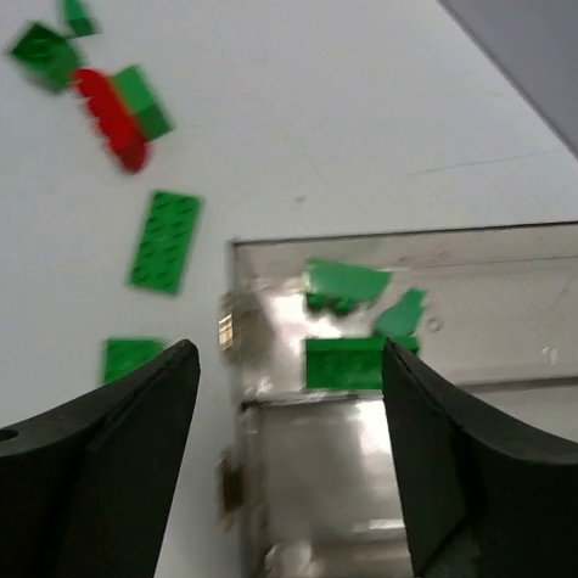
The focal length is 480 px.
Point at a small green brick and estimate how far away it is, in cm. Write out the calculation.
Pixel: (43, 51)
Endpoints: (32, 75), (62, 37)
Size in the image = sqrt((62 - 32)**2 + (75 - 37)**2) = 48 px
Actual size ~ 3.2 cm
Distance = focal length * actual size / size in the image = 480 * 3.2 / 48 = 32.0 cm
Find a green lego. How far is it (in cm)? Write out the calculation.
Pixel: (169, 224)
Endpoints: (152, 289), (178, 194)
Size in the image = sqrt((178 - 152)**2 + (289 - 194)**2) = 98 px
Actual size ~ 6.1 cm
Distance = focal length * actual size / size in the image = 480 * 6.1 / 98 = 29.9 cm
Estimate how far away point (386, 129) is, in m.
0.316
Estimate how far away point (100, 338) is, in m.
0.287
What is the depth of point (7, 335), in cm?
28.8
